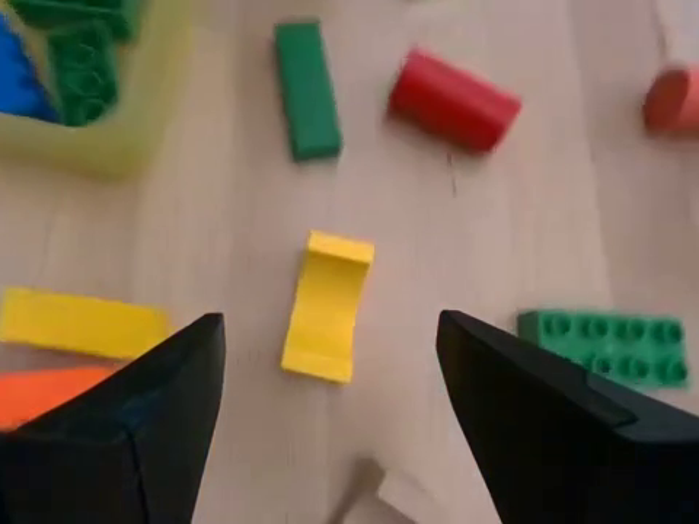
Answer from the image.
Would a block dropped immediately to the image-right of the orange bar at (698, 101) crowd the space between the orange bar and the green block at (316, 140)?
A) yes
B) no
B
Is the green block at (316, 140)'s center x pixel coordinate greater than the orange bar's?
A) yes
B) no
B
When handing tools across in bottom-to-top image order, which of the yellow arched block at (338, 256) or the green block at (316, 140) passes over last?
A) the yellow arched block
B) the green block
B
